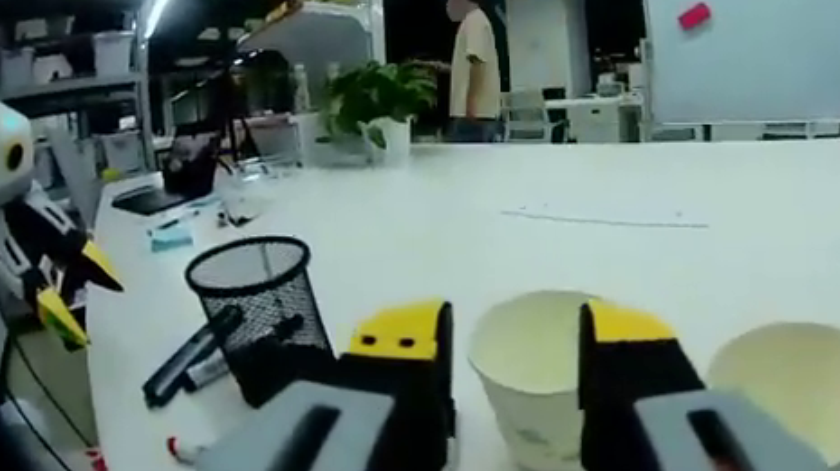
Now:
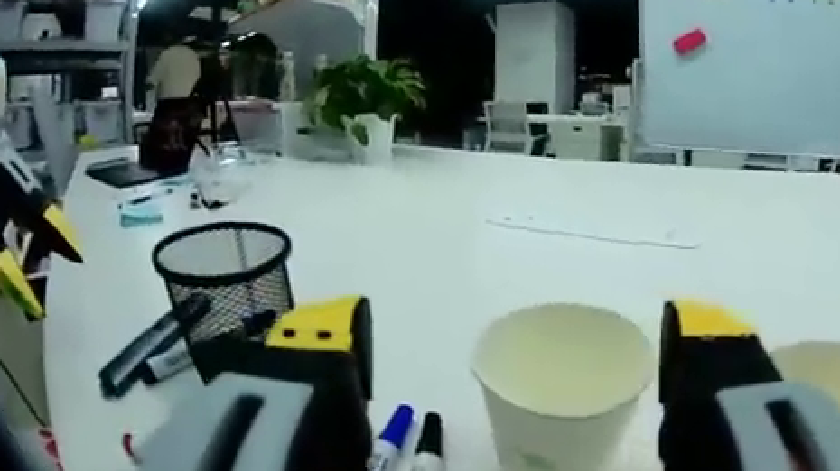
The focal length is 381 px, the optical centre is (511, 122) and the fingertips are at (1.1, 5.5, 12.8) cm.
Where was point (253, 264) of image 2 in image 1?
[278, 273]
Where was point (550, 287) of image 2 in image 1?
[561, 273]
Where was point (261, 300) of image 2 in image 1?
[288, 305]
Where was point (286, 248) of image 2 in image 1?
[306, 256]
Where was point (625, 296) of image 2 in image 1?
[631, 278]
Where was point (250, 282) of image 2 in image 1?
[276, 290]
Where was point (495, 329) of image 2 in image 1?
[487, 320]
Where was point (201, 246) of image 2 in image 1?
[230, 261]
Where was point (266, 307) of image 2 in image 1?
[294, 312]
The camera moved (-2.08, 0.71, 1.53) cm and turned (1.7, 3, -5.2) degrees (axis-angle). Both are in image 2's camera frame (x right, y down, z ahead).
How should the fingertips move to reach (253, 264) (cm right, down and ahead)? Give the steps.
Same point in image 1: (278, 273)
Lens distortion: large, but it mostly cancels out here
Without the rotation = (278, 273) rotated by (-1.7, -3, 5.2) degrees = (233, 268)
Parallax in x = 233 − 253 = -20 px
Pixels from centre = 233 − 511 = -278 px
Depth = (focal length × move right − pixels from centre × move ahead) / parallax = (381 × (-2.08) − (-278) × 1.53) / (-20) = (-792.48 − (-425.34)) / (-20) = -367.14 / (-20) = 18.4 cm
Right of the camera ≈ -16.0 cm
Down from the camera ≈ 8.8 cm
From the fingertips = (right, down, depth) − fingertips = (-16.0, 8.8, 18.4) − (1.1, 5.5, 12.8) = (-17.1, 3.3, 5.6) cm
Would closing now pinch that exact spot? no
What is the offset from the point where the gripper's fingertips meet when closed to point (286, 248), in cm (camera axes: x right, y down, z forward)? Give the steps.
Same point in image 1: (306, 256)
Lens distortion: too large to triangulate
Depth by eye ≈ 17.2 cm
Right of the camera ≈ -12.2 cm
Down from the camera ≈ 6.8 cm
From the fingertips = (right, down, depth) − fingertips = (-12.2, 6.8, 17.2) − (1.1, 5.5, 12.8) = (-13.3, 1.3, 4.4) cm
Would closing now pinch that exact spot? no
